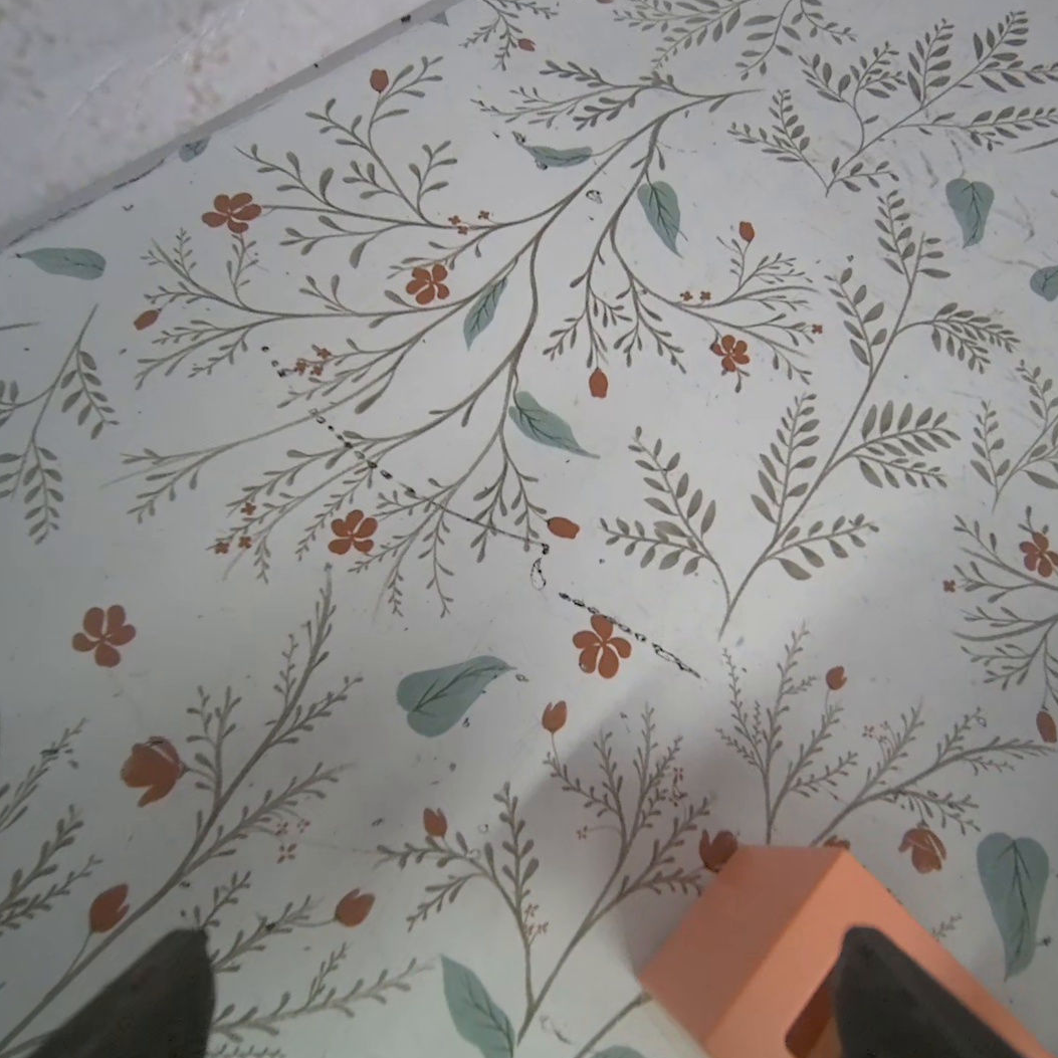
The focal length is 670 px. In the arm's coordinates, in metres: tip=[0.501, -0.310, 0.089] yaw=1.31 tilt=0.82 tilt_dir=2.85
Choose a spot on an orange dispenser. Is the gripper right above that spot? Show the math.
Orange dispenser: pixel (743, 965)
Going straight down, the gripper lands at: (531, 916)
Gap right in the picture ~ 0.039 m
Gap up in the picture ~ -0.005 m
Picture right, in the arm's axes = (cos(yaw), sin(yaw)) = (cos(1.31), sin(1.31)) = (0.258, 0.966)
Picture up, in the arm's axes = (-sin(yaw), cos(yaw)) = (-0.966, 0.258)
Move = gap right * picture right + gap up * picture up = 0.039 * (0.258, 0.966) + (-0.005) * (-0.966, 0.258) = (0.015, 0.036) m
New position = tip + move = (0.501, -0.310) + (0.015, 0.036) = (0.516, -0.274) m
Length of the move = sqrt(0.015**2 + 0.036**2) = 0.039 m
Lined up (within 0.02 m)? 0.039 >= 0.02, so no
